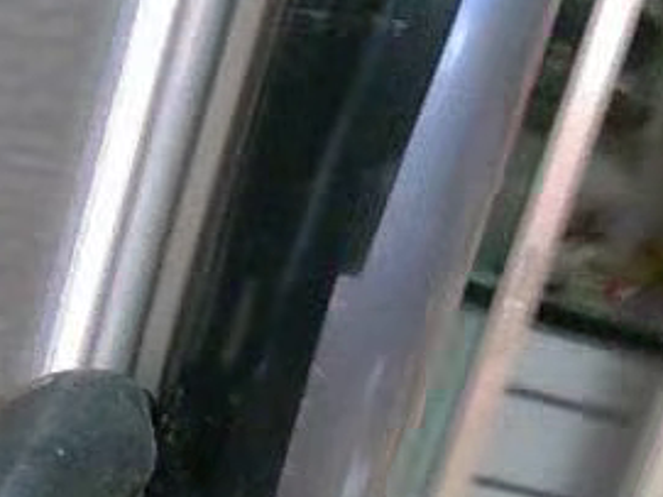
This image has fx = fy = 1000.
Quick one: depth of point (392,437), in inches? 4.1 in
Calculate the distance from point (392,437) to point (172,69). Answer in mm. 43 mm
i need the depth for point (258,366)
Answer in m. 0.100 m
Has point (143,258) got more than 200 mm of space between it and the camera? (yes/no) no
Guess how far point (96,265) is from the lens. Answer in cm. 9.4 cm
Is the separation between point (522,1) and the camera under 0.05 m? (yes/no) no
